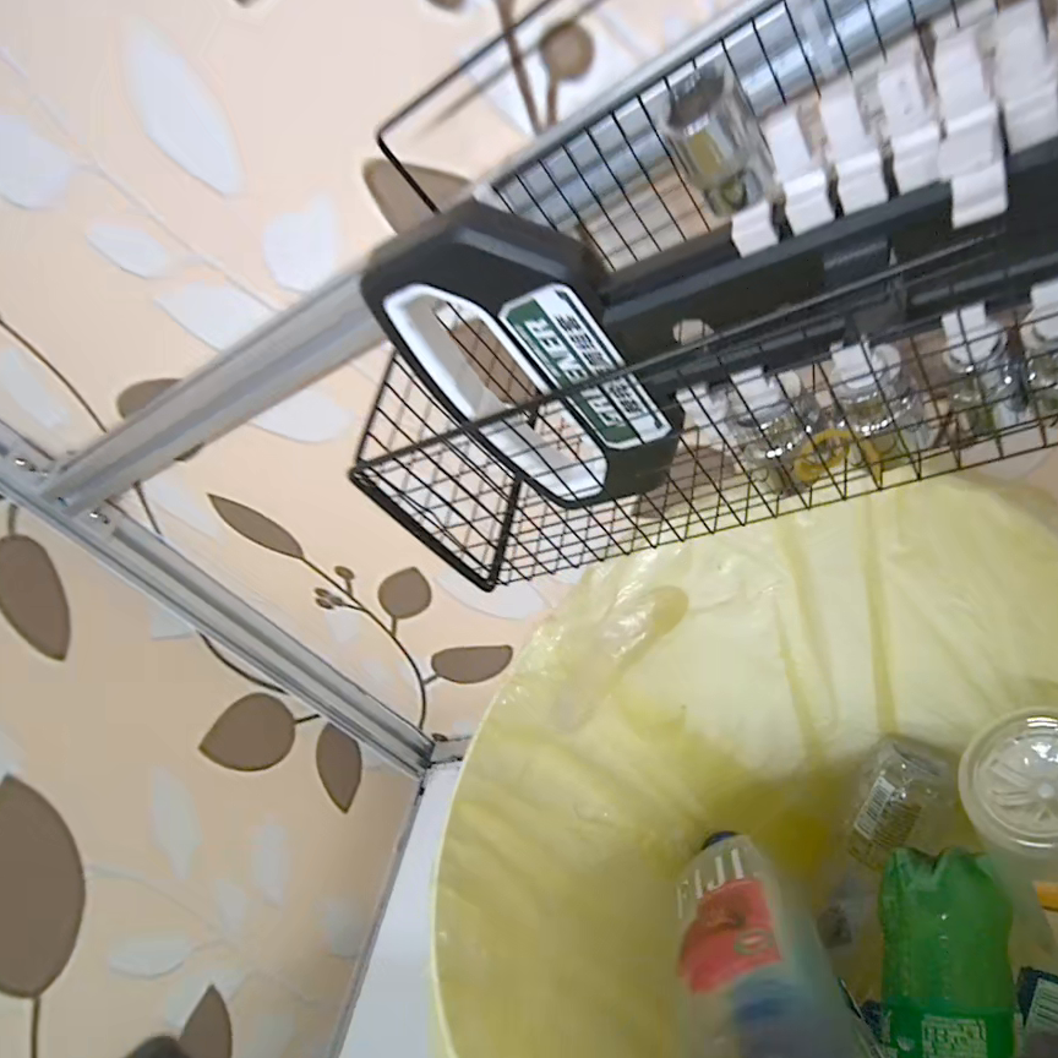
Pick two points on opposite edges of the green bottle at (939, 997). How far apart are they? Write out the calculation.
Physical size ~ 5.7 cm
Edges: (883, 999), (1013, 996)
Size in the image = sqrt((1013 - 883)**2 + (999 - 996)**2) = 130 px
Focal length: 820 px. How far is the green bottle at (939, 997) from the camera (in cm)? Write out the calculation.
Distance = focal length * physical size / size in the image = 820 * 5.7 / 130 = 36.0 cm
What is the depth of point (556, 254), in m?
0.258
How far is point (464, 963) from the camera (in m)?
0.312
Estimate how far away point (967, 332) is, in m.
0.243
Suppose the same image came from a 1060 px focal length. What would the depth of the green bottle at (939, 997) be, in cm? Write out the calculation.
Distance = focal length * physical size / size in the image = 1060 * 5.7 / 130 = 46.5 cm
